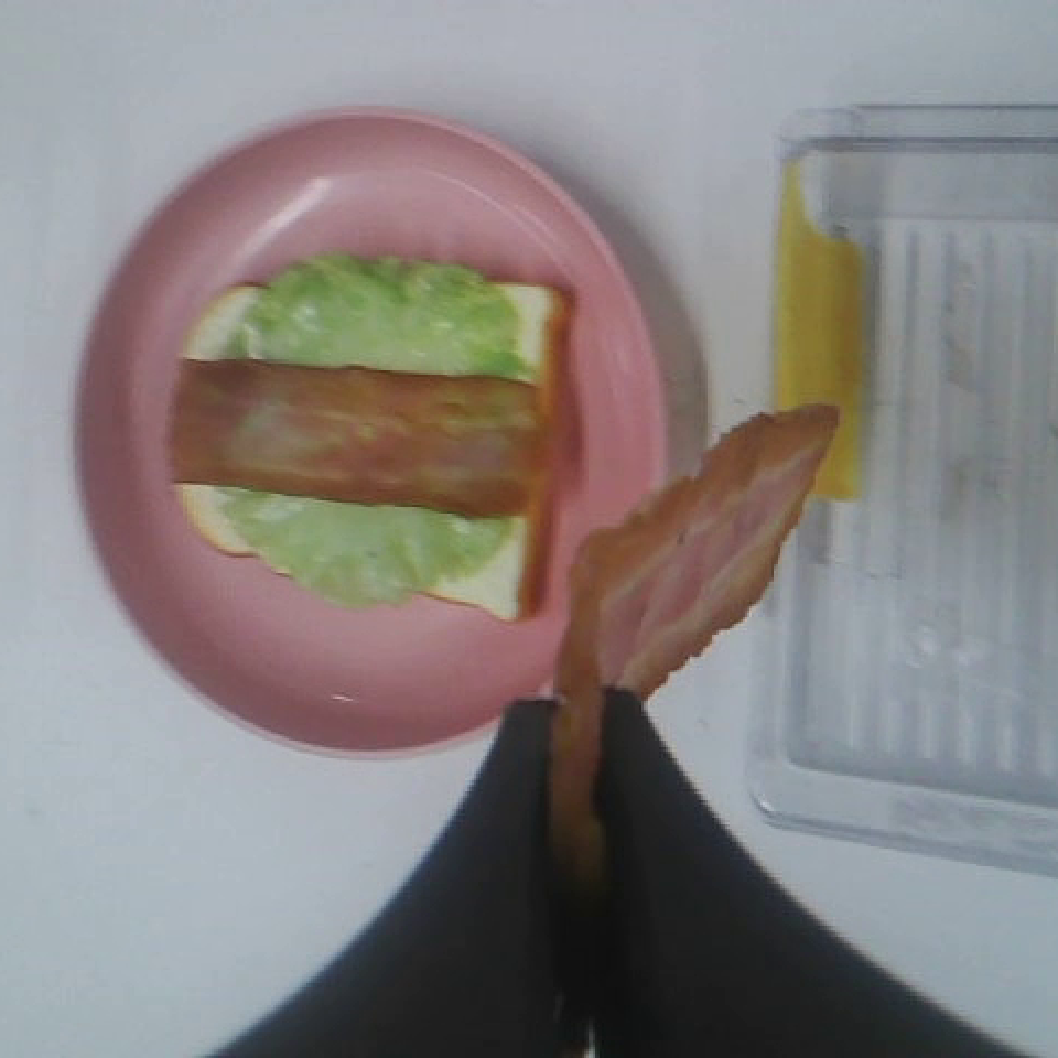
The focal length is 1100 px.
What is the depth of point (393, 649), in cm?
37.7
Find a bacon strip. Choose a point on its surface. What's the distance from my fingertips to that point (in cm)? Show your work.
Where the fingertips would meet: pixel (554, 775), depth ≈ 12.0 cm
Bacon strip: pixel (355, 435), depth ≈ 34.6 cm
Ahead = object depth - fingertip depth = 34.6 - 12.0 = 22.6 cm
Right of the fingertips ≈ -6.2 cm
Down from the fingertips ≈ -4.8 cm
Straight-line distance = sqrt(ahead^2 + right^2 + down^2) = sqrt(22.6^2 + (-6.2)^2 + (-4.8)^2) = 23.9 cm
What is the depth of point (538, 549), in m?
0.350
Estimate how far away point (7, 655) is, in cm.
41.3
